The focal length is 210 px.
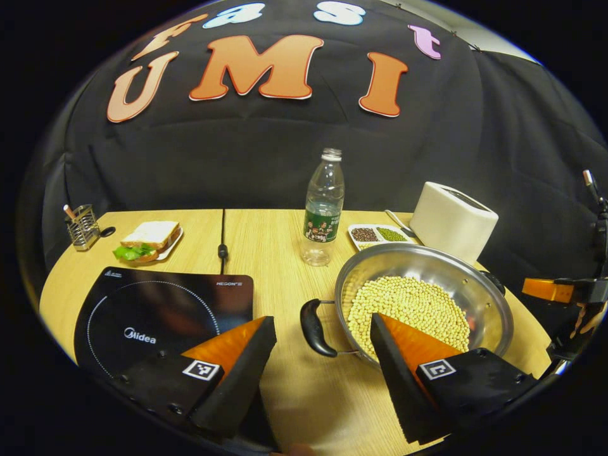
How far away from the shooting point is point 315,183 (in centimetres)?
31.2

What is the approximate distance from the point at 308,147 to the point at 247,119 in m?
0.206

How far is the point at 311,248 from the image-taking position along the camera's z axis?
0.356m

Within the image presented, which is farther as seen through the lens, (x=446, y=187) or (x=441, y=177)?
(x=441, y=177)

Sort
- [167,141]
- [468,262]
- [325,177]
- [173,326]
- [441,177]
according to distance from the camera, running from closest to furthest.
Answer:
[173,326] → [325,177] → [468,262] → [167,141] → [441,177]

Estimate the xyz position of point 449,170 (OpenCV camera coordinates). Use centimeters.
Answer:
(61.7, -28.4, 67.0)

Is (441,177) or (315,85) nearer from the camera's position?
(315,85)

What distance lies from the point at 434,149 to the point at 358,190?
375 mm

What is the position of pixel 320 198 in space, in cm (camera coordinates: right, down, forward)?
(2.5, -5.2, 31.3)

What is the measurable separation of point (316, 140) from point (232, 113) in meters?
0.269

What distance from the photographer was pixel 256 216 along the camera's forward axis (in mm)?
541

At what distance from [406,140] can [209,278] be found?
731 mm

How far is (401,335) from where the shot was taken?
10.2 cm

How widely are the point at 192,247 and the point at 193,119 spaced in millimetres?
409

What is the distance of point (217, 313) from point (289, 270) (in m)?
0.176

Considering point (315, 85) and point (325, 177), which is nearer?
point (325, 177)

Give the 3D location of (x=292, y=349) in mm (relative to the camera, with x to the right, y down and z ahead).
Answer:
(-16, 168, 206)

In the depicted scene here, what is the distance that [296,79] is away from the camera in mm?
437

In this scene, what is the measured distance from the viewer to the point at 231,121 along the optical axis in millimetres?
476

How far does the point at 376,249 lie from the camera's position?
11.60 inches

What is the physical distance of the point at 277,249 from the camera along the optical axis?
0.407 metres

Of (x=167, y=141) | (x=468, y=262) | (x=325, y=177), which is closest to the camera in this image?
(x=325, y=177)

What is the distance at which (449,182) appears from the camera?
0.703 meters
